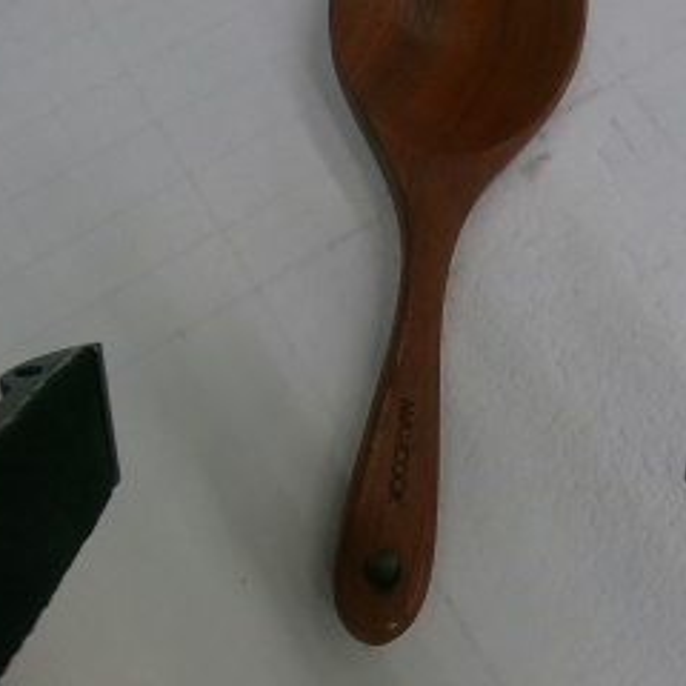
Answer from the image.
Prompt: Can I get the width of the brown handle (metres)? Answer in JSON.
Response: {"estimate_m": 0.018}

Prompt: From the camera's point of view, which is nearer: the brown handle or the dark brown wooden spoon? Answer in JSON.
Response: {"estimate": "brown handle"}

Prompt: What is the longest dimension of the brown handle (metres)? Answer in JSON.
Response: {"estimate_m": 0.094}

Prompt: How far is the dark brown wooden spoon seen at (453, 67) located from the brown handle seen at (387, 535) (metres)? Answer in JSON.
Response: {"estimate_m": 0.126}

